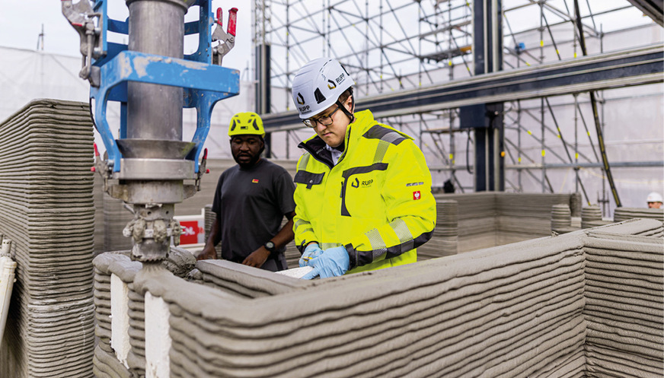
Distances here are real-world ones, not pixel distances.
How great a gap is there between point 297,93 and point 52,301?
2219 mm

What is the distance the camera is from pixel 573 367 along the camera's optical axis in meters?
1.75

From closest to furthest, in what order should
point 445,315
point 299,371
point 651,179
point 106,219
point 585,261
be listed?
point 299,371 < point 445,315 < point 585,261 < point 106,219 < point 651,179

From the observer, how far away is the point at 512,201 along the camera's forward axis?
8.58 metres

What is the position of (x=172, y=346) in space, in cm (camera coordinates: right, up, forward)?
(-37, -37, 104)

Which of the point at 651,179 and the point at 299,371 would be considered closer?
the point at 299,371

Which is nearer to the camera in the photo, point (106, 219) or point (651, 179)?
point (106, 219)

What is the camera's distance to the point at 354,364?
1016 mm

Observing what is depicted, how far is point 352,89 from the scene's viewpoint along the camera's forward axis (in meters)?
2.04

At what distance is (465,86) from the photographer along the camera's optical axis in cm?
880

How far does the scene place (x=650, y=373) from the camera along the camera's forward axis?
65.7 inches

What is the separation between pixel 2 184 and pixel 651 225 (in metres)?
4.36

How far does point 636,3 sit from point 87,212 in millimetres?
3601

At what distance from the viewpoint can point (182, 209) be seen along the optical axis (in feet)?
27.5

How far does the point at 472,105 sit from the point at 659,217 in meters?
5.83

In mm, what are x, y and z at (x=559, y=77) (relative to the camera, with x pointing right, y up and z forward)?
(3825, 1883, 7527)

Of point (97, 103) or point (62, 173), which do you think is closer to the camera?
point (97, 103)

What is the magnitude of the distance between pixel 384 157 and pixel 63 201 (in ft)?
7.28

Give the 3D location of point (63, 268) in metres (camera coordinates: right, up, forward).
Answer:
(-1.72, -0.51, 2.87)

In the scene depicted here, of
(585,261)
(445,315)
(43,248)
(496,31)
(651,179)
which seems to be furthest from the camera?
(651,179)

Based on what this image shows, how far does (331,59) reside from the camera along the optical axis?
181cm

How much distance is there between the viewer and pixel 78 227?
9.50 ft

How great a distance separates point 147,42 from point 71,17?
0.19 meters
